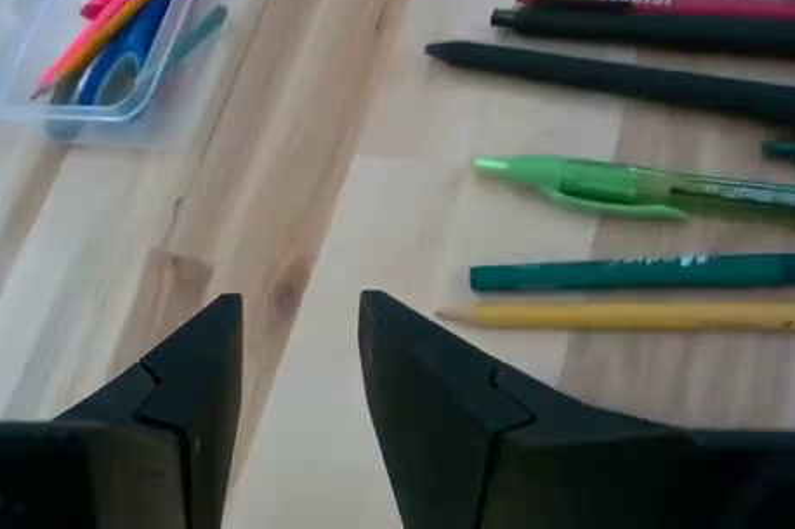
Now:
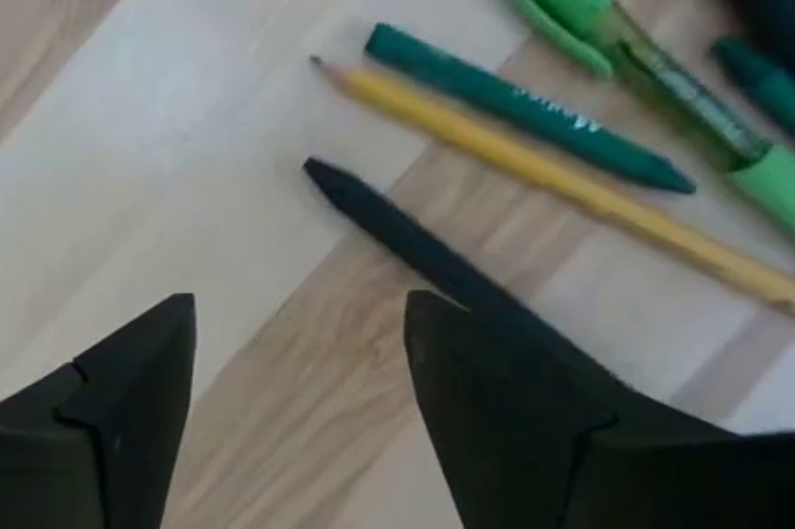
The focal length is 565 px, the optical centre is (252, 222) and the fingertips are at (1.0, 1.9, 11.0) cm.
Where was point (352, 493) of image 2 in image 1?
out of view
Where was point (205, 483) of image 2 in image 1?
out of view
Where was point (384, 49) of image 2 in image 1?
[485, 283]
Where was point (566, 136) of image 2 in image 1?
[687, 276]
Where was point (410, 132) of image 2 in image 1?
[548, 334]
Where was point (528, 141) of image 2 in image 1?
[658, 296]
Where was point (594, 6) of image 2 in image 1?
[632, 178]
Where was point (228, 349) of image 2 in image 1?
out of view
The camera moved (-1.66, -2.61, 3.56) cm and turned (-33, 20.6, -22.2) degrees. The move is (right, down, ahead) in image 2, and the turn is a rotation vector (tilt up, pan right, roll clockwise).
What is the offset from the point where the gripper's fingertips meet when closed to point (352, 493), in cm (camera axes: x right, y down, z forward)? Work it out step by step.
In image 1: out of view, so can't triangulate
Estimated depth ≈ 15.4 cm
Right of the camera = (x − centre x) × depth / focal length = (352 − 252) × 15.4 / 565 = 2.7 cm
Down from the camera = (y − centre y) × depth / focal length = (493 − 222) × 15.4 / 565 = 7.4 cm
From the fingertips = (right, down, depth) − fingertips = (2.7, 7.4, 15.4) − (1.0, 1.9, 11.0) = (1.7, 5.5, 4.4) cm
If I closed now, would that point be between the fingertips? no
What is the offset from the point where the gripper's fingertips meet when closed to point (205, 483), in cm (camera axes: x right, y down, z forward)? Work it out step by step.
In image 1: out of view, so can't triangulate
Estimated depth ≈ 15.6 cm
Right of the camera = (x − centre x) × depth / focal length = (205 − 252) × 15.6 / 565 = -1.3 cm
Down from the camera = (y − centre y) × depth / focal length = (483 − 222) × 15.6 / 565 = 7.2 cm
From the fingertips = (right, down, depth) − fingertips = (-1.3, 7.2, 15.6) − (1.0, 1.9, 11.0) = (-2.3, 5.3, 4.6) cm
If I closed now, would that point be between the fingertips? no
